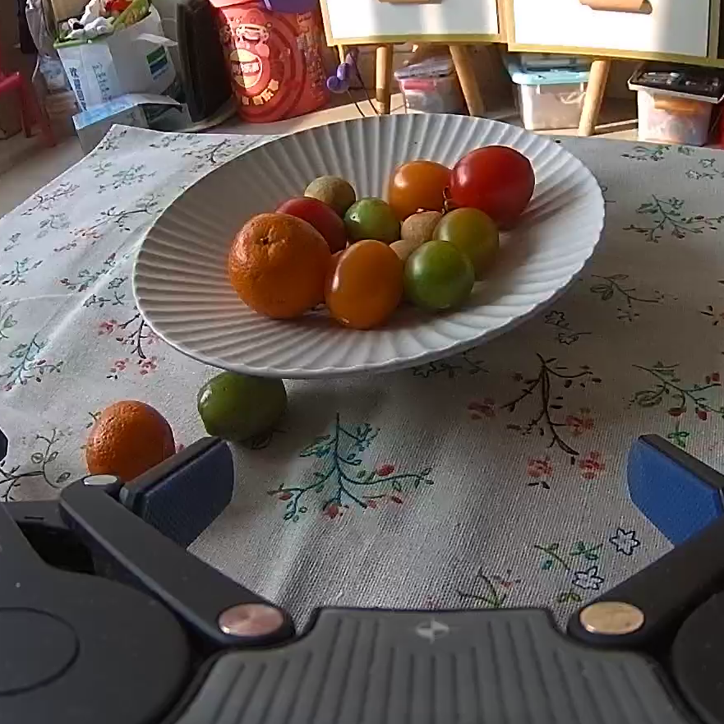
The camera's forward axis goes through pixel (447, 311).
Provide the 3D position vector of the big mandarin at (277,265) in the camera's frame, axes x right, y up, z backward, in meters. (-0.056, 0.013, -0.221)
